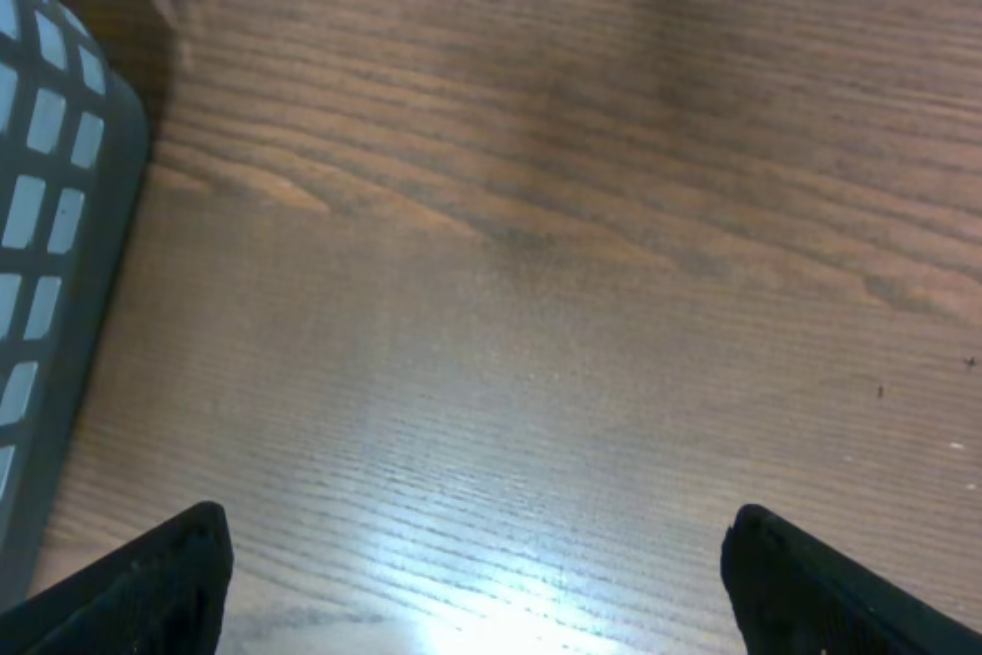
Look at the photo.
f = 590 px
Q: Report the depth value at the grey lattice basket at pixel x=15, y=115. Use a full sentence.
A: The estimated depth of the grey lattice basket from the camera is 7.8 inches.
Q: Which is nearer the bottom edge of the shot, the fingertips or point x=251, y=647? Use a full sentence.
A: Point x=251, y=647 is closer to the bottom edge than the fingertips.
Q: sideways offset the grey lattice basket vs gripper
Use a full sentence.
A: Compared with the fingertips, the grey lattice basket sits off to the side by 6.1 inches left.
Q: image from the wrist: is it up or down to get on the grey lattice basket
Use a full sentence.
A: For pointing at the grey lattice basket, the required shift in the wrist image is up.
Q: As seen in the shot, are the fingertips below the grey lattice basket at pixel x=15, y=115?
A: Yes.
